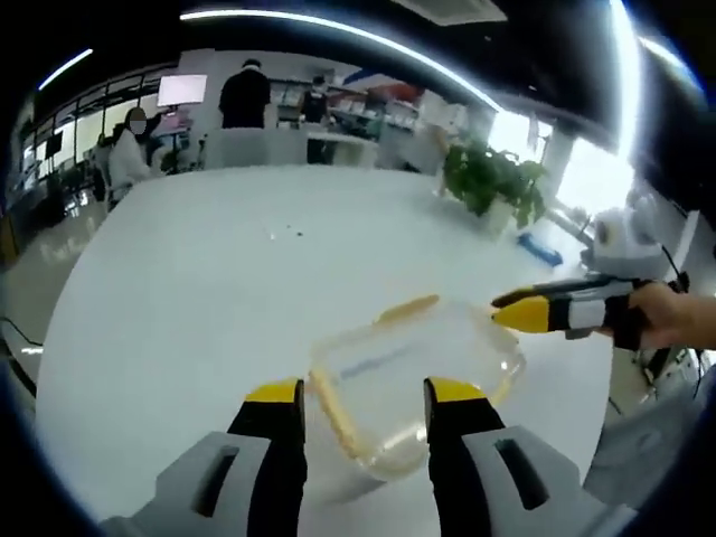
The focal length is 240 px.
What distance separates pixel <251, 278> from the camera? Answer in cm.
The depth is 29.3 cm.
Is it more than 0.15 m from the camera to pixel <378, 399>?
Yes
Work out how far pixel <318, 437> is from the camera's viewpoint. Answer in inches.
Its depth is about 6.0 in.
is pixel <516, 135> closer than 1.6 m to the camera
No
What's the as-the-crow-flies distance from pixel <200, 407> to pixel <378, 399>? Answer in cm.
About 16.4 cm apart.
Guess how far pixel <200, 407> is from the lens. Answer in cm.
14.2 cm.
